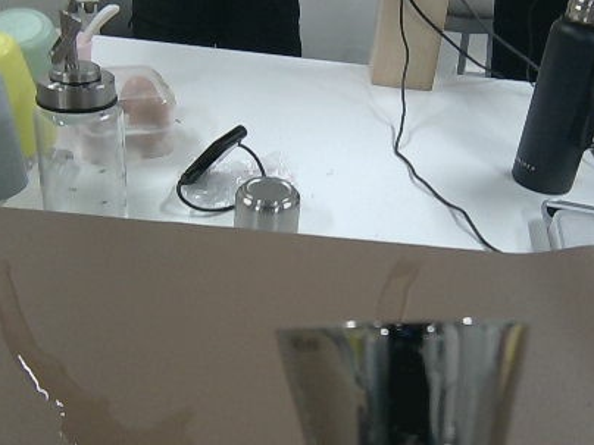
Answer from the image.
Need depth of the steel jigger at (400, 431) from the camera. (in millimeters) No need to be exact.
Answer:
119 mm
What's the camera's distance to the spot at (409, 436) in millimeters? No need to be exact.
Answer:
119 mm
Tell me how far it is between the spot at (469, 294) and the steel jigger at (400, 431). (in millimeters) No need to be exact.
Answer:
297 mm
What's the range from the camera to the spot at (315, 80) in millimeters? No need to be exact.
Answer:
1004 mm
Which of the spot at (555, 191) and the spot at (184, 85) is at the greater distance from the camera?
Answer:
the spot at (184, 85)
